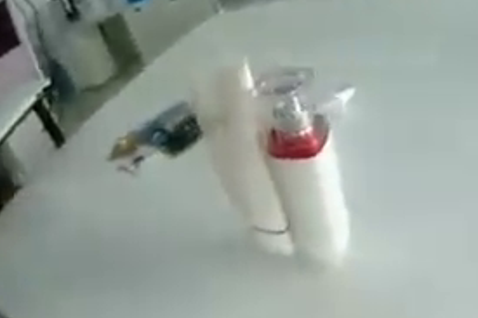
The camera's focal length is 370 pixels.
In this picture, how far from the camera is the bottle at (301, 155), in m?
Answer: 0.237 meters.
The bottle at (301, 155) less wide than 0.1 meters?
Answer: Yes.
